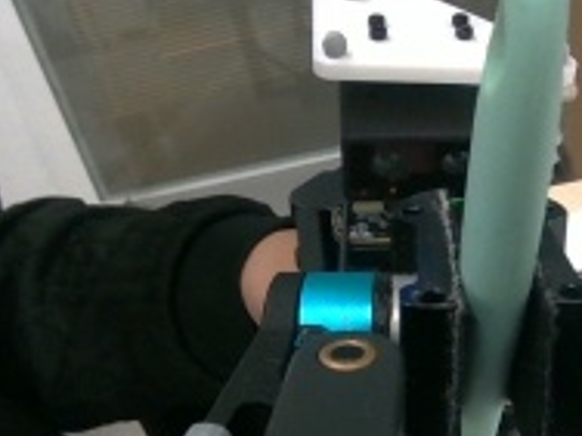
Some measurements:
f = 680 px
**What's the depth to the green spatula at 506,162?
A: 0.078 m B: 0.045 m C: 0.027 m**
A

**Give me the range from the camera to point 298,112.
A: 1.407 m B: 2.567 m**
B

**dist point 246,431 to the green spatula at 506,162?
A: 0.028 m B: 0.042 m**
B

